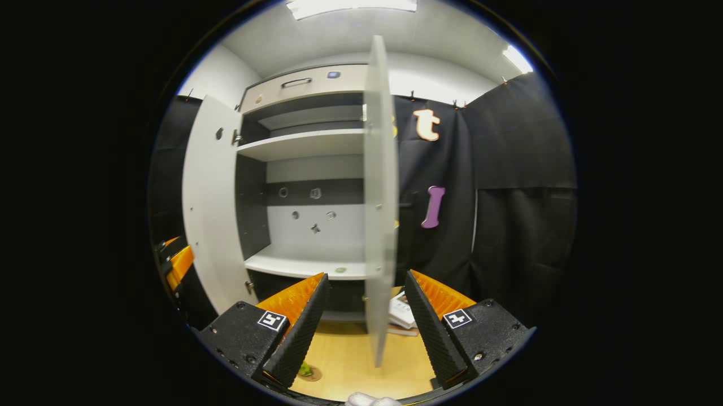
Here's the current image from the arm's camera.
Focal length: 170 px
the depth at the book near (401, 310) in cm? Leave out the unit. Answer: 51.5
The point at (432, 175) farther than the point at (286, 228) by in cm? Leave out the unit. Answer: 37.2
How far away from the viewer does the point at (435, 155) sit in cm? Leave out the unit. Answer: 104.6
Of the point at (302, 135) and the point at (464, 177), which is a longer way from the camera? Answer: point at (464, 177)
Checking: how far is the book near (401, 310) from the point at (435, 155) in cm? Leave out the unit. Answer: 108.4
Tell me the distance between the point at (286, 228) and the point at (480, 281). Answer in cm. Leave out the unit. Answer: 133.9
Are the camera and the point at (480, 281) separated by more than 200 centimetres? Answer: no
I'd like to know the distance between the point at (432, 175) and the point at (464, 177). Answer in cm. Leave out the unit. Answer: 27.9
